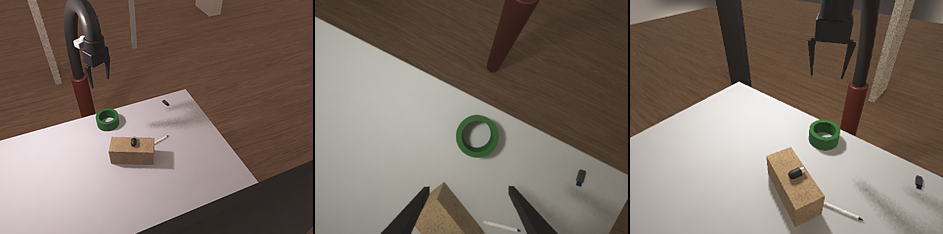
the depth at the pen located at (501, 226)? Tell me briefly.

The depth of the pen located at (501, 226) is 39 centimeters.

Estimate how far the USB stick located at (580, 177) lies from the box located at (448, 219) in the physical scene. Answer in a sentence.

Between the box located at (448, 219) and the USB stick located at (580, 177), the distance is 36 centimeters.

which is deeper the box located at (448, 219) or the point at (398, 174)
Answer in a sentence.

Of the box located at (448, 219) and the point at (398, 174), the more remote from the camera is the point at (398, 174).

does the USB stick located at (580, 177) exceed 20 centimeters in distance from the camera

yes

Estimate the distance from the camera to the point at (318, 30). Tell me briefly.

The point at (318, 30) sits 39 centimeters from the camera.

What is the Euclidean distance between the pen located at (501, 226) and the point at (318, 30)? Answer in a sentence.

The distance separating the pen located at (501, 226) and the point at (318, 30) is roughly 73 centimeters.

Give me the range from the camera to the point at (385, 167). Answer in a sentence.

Measured from the camera, the point at (385, 167) is 40 centimeters away.

